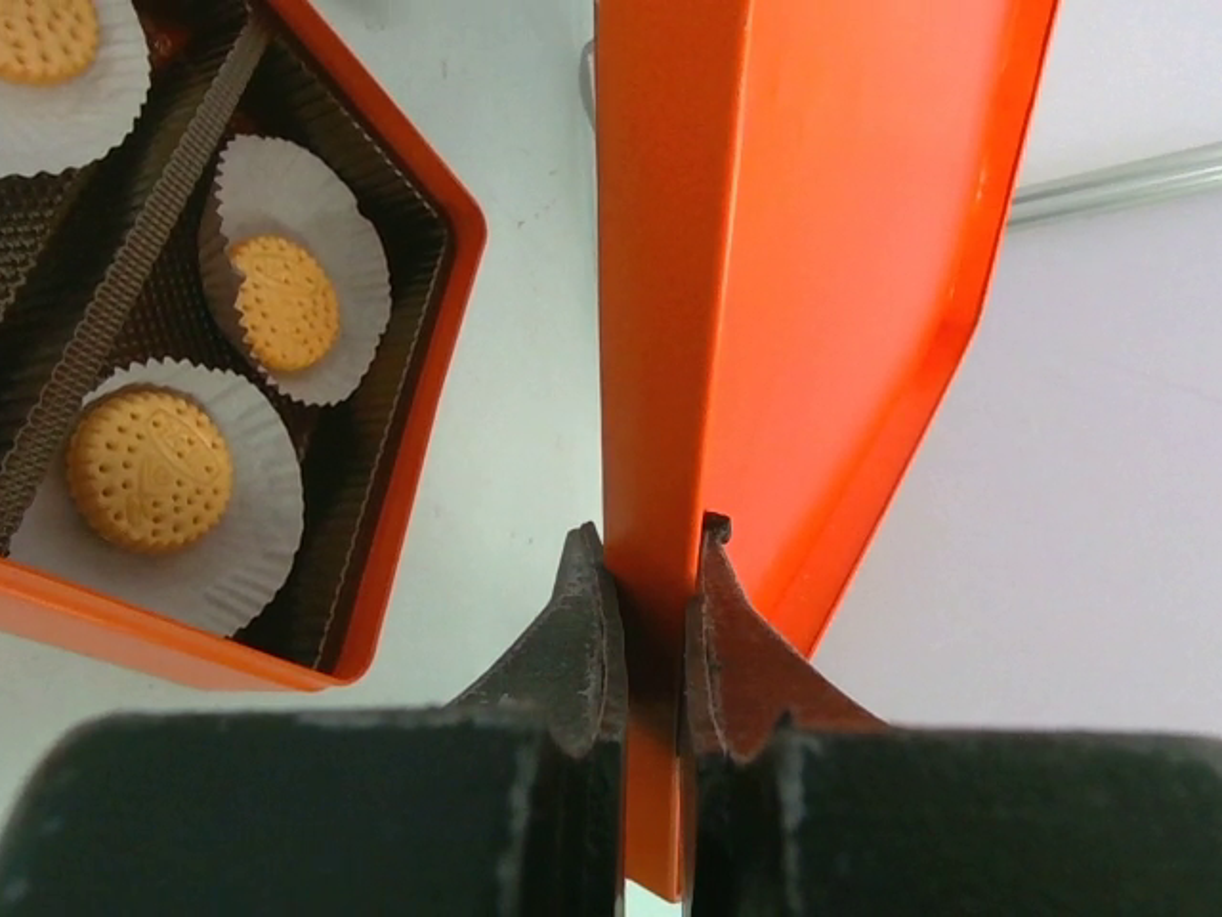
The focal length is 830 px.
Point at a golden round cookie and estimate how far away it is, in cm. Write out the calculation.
Position in the image: (146, 457)
Edges: (112, 397), (186, 545)
Span in the image = √((186 - 112)² + (545 - 397)²) = 165 px
True span ≈ 4.8 cm
Depth = focal length · true span / span in the image = 830 · 4.8 / 165 = 24.1 cm
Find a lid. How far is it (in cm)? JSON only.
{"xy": [814, 123], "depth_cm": 16.7}
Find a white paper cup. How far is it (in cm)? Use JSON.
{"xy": [281, 195], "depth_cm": 30.1}
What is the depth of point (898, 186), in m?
0.238
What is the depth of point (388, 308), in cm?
32.7
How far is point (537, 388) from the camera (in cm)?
46.9
